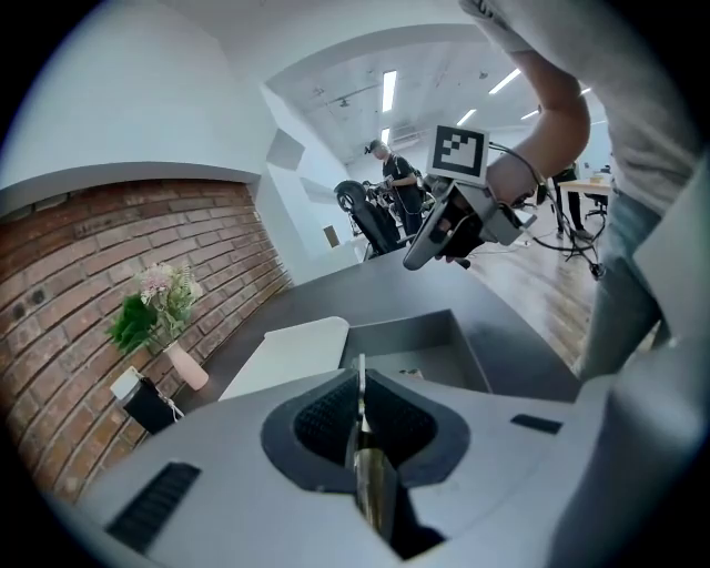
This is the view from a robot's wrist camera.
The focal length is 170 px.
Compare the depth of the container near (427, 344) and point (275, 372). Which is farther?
The container near (427, 344)

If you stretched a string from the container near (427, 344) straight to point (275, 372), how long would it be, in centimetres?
Around 18.3 centimetres

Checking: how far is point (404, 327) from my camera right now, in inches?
Around 7.4 inches

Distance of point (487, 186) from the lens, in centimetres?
Around 13.1 centimetres

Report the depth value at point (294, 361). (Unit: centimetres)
Around 17.4 centimetres

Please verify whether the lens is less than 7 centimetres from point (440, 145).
No

